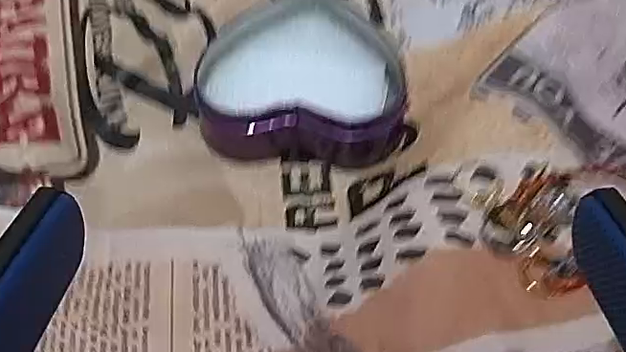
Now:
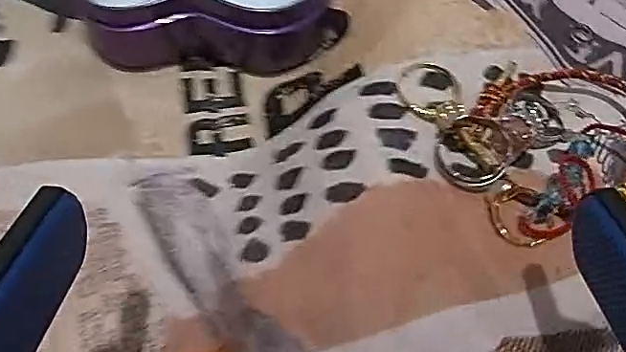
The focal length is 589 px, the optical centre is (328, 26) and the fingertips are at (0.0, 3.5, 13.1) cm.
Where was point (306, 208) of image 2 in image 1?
[381, 267]
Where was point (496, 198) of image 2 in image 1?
[526, 261]
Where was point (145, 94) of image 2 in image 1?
[250, 181]
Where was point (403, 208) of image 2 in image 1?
[455, 267]
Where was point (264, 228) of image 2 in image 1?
[347, 282]
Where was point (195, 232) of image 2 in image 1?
[291, 287]
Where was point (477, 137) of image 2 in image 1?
[514, 217]
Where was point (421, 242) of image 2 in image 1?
[467, 291]
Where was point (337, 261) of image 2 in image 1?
[403, 304]
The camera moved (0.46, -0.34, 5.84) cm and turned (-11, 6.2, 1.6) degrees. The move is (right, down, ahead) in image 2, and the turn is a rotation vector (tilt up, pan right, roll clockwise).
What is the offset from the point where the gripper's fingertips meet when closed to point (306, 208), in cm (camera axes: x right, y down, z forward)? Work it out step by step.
Same point in image 1: (381, 267)
Lens distortion: too large to triangulate
Estimated depth ~ 16.2 cm
Right of the camera ~ -0.6 cm
Down from the camera ~ 5.2 cm
From the fingertips = (right, down, depth) - fingertips = (-0.6, 5.2, 16.2) - (0.0, 3.5, 13.1) = (-0.6, 1.7, 3.1) cm
Between the fingers? no
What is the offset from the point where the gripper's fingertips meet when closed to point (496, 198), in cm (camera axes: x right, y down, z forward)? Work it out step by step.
Same point in image 1: (526, 261)
Lens distortion: too large to triangulate
Estimated depth ~ 15.8 cm
Right of the camera ~ 4.8 cm
Down from the camera ~ 4.9 cm
From the fingertips = (right, down, depth) - fingertips = (4.8, 4.9, 15.8) - (0.0, 3.5, 13.1) = (4.8, 1.4, 2.7) cm
Between the fingers? no
